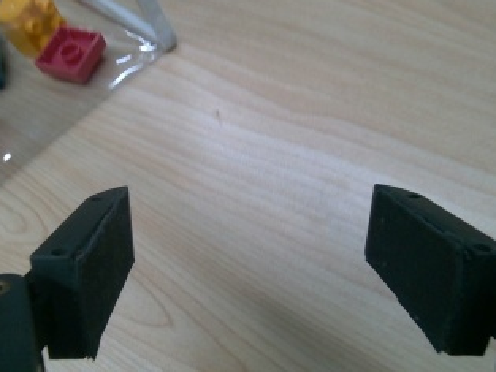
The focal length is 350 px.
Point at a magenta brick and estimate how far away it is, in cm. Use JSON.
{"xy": [70, 59], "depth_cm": 20.2}
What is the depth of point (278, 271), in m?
0.149
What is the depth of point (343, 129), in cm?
17.6
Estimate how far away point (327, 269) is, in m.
0.146
